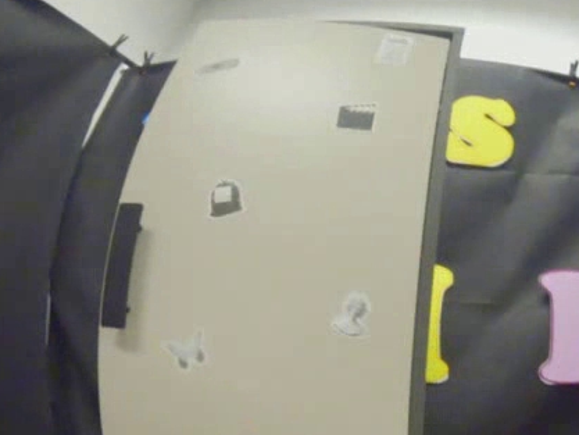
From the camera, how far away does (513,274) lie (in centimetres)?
87.9

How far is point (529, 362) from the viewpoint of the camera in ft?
2.637

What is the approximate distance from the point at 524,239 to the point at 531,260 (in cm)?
5.8

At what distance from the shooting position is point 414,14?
1292 mm

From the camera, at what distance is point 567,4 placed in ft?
3.873

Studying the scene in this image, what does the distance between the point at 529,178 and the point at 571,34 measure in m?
0.662

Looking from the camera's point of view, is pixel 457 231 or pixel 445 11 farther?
pixel 445 11

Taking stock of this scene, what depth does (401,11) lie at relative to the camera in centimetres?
131.1

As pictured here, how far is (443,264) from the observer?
934 millimetres

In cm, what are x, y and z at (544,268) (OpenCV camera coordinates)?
(57.1, 11.7, 87.2)

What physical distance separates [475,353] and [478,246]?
0.277 metres

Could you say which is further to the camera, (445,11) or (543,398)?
(445,11)

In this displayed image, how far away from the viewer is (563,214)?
888mm

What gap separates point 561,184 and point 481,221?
0.231m

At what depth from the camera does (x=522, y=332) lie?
0.829m

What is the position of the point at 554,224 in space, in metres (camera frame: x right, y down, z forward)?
(0.595, -0.004, 0.886)

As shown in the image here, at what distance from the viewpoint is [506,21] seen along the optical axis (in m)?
1.194

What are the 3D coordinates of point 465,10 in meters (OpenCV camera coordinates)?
(0.461, -0.801, 1.252)

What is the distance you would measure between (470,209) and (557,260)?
24.9 centimetres

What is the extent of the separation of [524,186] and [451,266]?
290 millimetres
